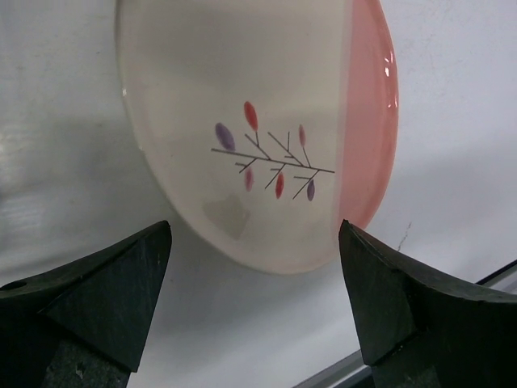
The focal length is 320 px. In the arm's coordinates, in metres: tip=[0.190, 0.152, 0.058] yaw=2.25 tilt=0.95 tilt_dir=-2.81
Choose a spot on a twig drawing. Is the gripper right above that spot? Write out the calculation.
Twig drawing: at (223, 133)
Spot straight below the gripper: (220, 221)
Offset right in the image ≈ 0.002 m
Offset up in the image ≈ 0.054 m
Image right, in the arm's axes = (cos(yaw), sin(yaw)) = (cos(2.25), sin(2.25)) = (-0.628, 0.778)
Image up, in the arm's axes = (-sin(yaw), cos(yaw)) = (-0.778, -0.628)
Move = offset right × image right + offset up × image up = 0.002 × (-0.628, 0.778) + 0.054 × (-0.778, -0.628) = (-0.043, -0.032) m
New position = tip + move = (0.190, 0.152) + (-0.043, -0.032) = (0.147, 0.120) m
Distance to move = √((-0.043)² + (-0.032)²) = 0.054 m
Lined up (within 0.02 m)? 0.054 ≥ 0.02, so no
